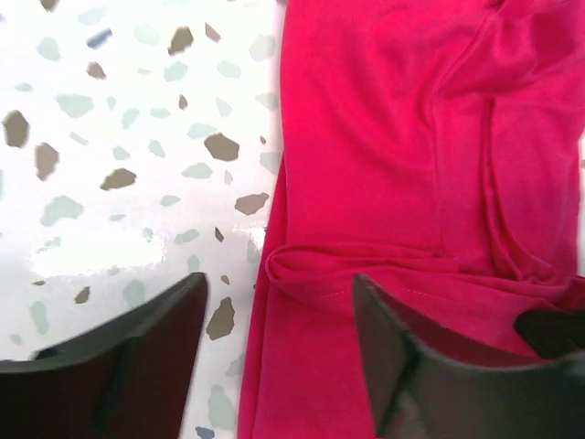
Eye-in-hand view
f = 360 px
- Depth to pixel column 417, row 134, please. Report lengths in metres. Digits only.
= 0.224
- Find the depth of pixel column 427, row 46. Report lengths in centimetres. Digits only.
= 23.0
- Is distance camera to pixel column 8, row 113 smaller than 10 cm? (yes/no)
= No.
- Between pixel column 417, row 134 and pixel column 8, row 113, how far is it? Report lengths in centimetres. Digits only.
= 23.8
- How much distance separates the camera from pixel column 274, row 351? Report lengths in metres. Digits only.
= 0.203
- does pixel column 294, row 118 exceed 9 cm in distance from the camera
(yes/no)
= Yes.
